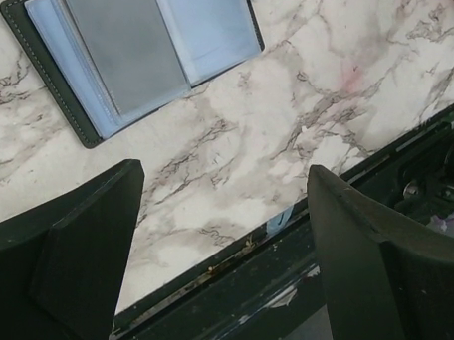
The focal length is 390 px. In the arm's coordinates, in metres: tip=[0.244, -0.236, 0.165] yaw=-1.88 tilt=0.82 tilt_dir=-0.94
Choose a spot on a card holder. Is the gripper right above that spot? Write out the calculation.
Card holder: at (138, 28)
Spot straight below the gripper: (119, 111)
Offset right in the image ≈ 0.016 m
Offset up in the image ≈ 0.055 m
Image right, in the arm's axes = (cos(yaw), sin(yaw)) = (cos(-1.88), sin(-1.88)) = (-0.304, -0.953)
Image up, in the arm's axes = (-sin(yaw), cos(yaw)) = (0.953, -0.304)
Move = offset right · image right + offset up · image up = 0.016 · (-0.304, -0.953) + 0.055 · (0.953, -0.304) = (0.048, -0.032) m
Target = tip + move = (0.244, -0.236) + (0.048, -0.032) = (0.292, -0.268) m
Length of the move = √(0.048² + (-0.032)²) = 0.058 m
Lined up (within 0.02 m)? 0.058 ≥ 0.02, so no
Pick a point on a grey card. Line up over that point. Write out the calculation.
Grey card: at (112, 3)
Spot straight below the gripper: (119, 111)
Offset right in the image ≈ 0.000 m
Offset up in the image ≈ 0.070 m
Image right, in the arm's axes = (cos(yaw), sin(yaw)) = (cos(-1.88), sin(-1.88)) = (-0.304, -0.953)
Image up, in the arm's axes = (-sin(yaw), cos(yaw)) = (0.953, -0.304)
Move = offset right · image right + offset up · image up = 0.000 · (-0.304, -0.953) + 0.070 · (0.953, -0.304) = (0.067, -0.021) m
Target = tip + move = (0.244, -0.236) + (0.067, -0.021) = (0.311, -0.257) m
Length of the move = √(0.067² + (-0.021)²) = 0.070 m
Lined up before the move (within 0.02 m)? 0.070 ≥ 0.02, so no
